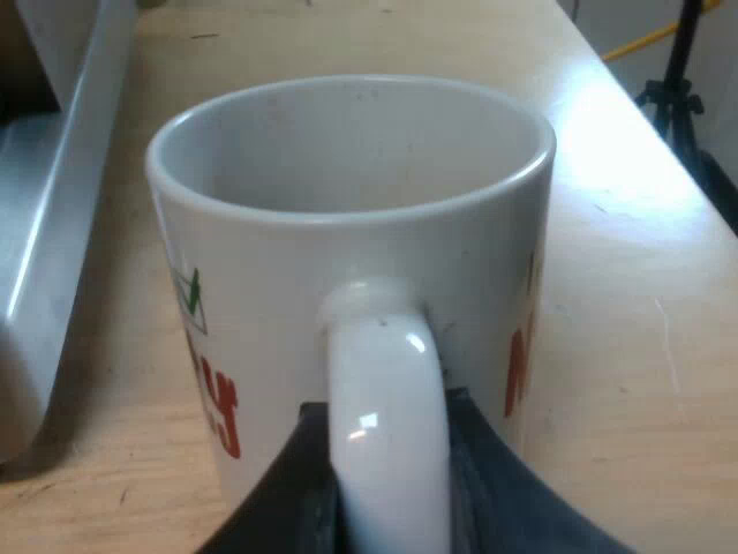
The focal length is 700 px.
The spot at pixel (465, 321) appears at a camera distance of 14.3 centimeters.
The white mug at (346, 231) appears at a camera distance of 12.1 centimeters.
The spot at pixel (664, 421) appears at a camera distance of 24.2 centimeters.
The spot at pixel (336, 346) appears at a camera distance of 10.5 centimeters.
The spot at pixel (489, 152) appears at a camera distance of 17.4 centimeters.
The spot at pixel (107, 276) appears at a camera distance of 29.5 centimeters.
